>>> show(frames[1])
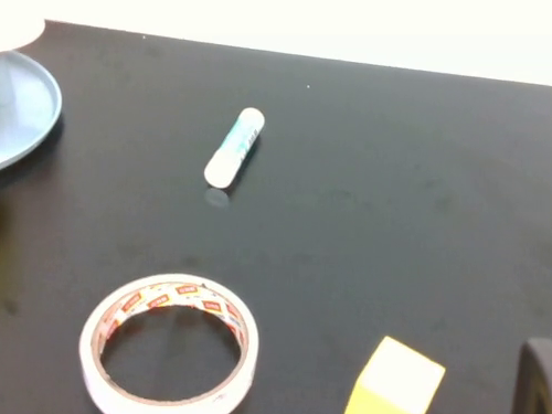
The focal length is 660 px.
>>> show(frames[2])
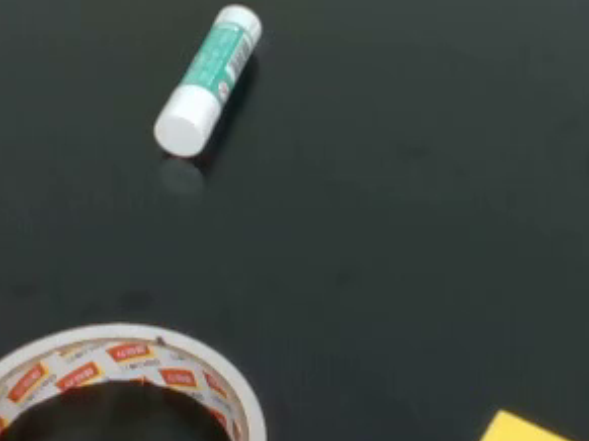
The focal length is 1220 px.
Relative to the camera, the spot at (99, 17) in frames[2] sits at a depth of 559 mm.
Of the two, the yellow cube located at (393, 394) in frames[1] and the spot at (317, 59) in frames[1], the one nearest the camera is the yellow cube located at (393, 394) in frames[1].
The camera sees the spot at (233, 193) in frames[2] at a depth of 478 mm.
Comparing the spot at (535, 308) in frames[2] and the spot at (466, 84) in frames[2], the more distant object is the spot at (466, 84) in frames[2].
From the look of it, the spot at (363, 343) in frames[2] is 425 mm from the camera.
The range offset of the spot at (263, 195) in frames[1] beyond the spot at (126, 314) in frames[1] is 109 mm.
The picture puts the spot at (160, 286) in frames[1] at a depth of 389 mm.
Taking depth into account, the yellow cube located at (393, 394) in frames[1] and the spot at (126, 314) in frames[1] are 157 mm apart.
